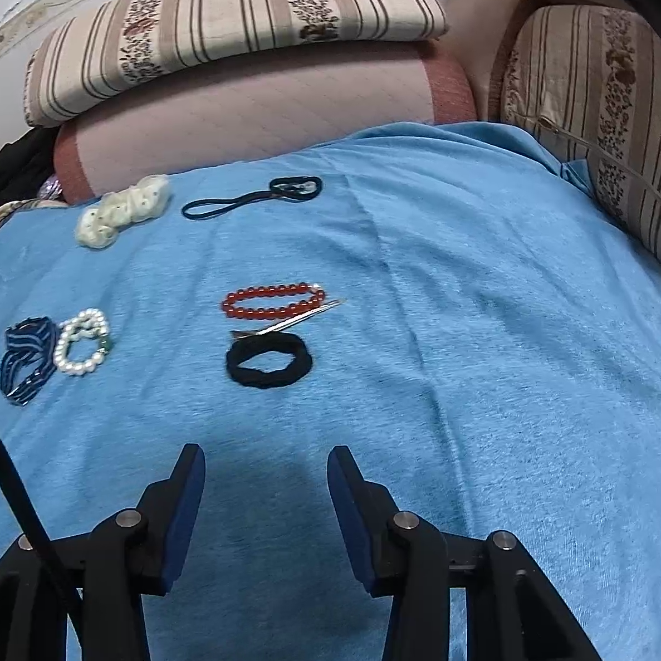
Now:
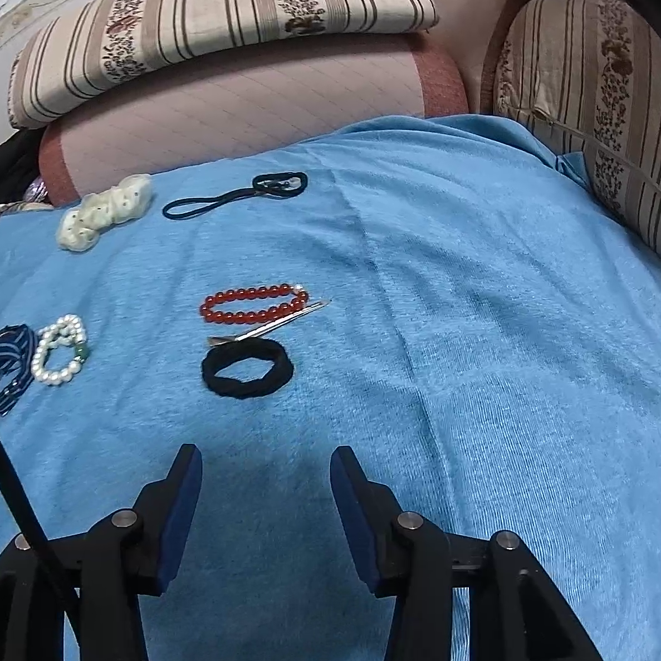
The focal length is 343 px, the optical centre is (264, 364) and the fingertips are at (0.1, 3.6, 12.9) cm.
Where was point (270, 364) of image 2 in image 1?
[290, 357]
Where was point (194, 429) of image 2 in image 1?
[218, 417]
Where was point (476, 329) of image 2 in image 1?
[482, 327]
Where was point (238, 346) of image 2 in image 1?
[259, 340]
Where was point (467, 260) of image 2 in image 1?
[474, 263]
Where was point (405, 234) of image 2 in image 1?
[416, 237]
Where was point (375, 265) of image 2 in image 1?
[387, 266]
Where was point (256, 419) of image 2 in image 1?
[278, 407]
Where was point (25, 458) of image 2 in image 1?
[47, 446]
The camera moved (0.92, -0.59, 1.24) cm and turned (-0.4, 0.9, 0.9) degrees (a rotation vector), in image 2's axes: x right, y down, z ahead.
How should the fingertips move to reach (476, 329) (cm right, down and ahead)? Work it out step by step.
Match in image 1: (482, 327)
Lens distortion: too large to triangulate
Depth ≈ 17.2 cm
Right of the camera ≈ 12.4 cm
Down from the camera ≈ -2.1 cm
From the fingertips = (right, down, depth) − fingertips = (12.4, -2.1, 17.2) − (0.1, 3.6, 12.9) = (12.3, -5.7, 4.3) cm
Between the fingers? no
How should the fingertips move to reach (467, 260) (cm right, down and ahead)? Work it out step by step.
Match in image 1: (474, 263)
Lens distortion: too large to triangulate
Depth ≈ 19.9 cm
Right of the camera ≈ 14.0 cm
Down from the camera ≈ -7.2 cm
From the fingertips = (right, down, depth) − fingertips = (14.0, -7.2, 19.9) − (0.1, 3.6, 12.9) = (13.9, -10.8, 7.0) cm
Between the fingers? no
